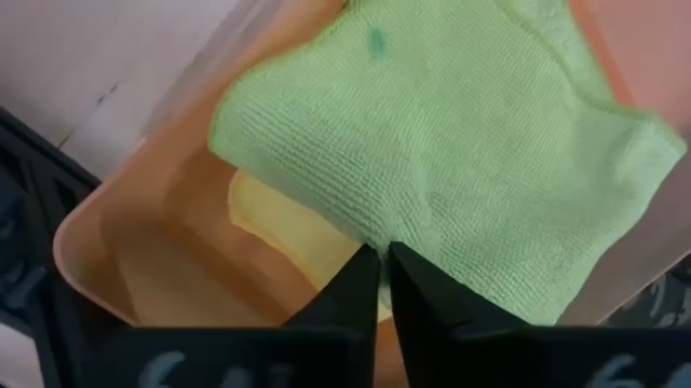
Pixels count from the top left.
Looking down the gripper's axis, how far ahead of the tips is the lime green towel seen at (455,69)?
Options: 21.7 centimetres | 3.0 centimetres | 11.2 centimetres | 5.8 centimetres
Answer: 5.8 centimetres
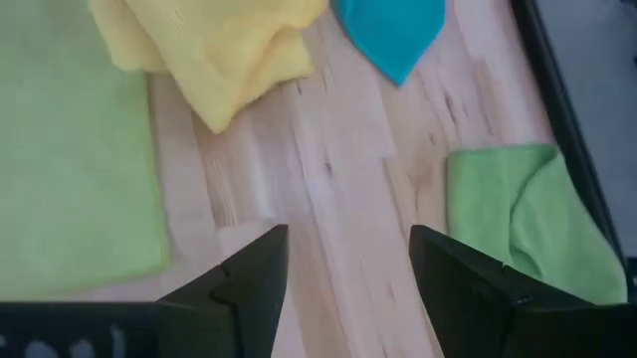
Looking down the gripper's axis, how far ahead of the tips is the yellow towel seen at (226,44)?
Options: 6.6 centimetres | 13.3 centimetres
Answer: 13.3 centimetres
